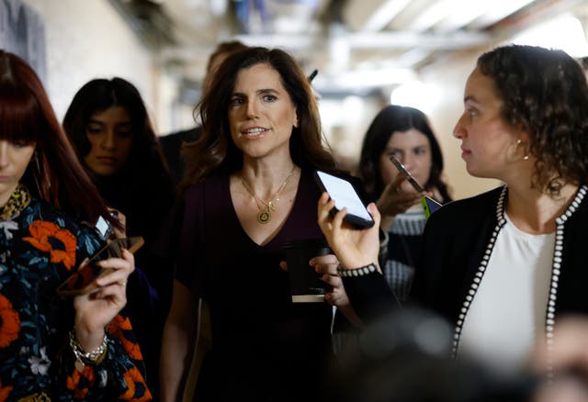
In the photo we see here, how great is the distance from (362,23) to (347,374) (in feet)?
21.4

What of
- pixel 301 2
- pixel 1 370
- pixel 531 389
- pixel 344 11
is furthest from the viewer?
pixel 344 11

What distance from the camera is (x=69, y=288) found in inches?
39.9

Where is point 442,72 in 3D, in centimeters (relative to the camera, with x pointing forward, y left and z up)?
(758, -200, 173)

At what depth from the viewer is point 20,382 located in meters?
0.99

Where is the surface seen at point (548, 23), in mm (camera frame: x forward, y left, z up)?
(5031, -2273, 1590)

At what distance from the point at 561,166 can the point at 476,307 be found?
32 centimetres

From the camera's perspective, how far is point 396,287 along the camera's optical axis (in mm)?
1868

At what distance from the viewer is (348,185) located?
4.07 ft

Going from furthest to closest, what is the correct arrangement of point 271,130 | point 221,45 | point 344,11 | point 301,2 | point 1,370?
point 344,11, point 301,2, point 221,45, point 271,130, point 1,370

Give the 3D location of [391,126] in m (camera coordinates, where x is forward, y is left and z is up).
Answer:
(2.30, -0.40, 0.31)

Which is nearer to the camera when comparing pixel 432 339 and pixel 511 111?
pixel 432 339

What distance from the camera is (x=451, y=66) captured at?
24.2 ft

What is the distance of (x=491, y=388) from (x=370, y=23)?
665 cm

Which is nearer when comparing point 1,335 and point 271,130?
point 1,335

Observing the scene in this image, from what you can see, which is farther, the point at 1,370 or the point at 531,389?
the point at 1,370

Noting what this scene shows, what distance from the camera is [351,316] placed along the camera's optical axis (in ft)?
4.03

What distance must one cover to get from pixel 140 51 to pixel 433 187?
4.83 m

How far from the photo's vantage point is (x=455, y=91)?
669 centimetres

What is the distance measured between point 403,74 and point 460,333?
8.25 meters

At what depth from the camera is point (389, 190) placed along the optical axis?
177cm

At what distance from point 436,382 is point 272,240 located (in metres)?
1.03

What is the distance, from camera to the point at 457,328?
108 cm
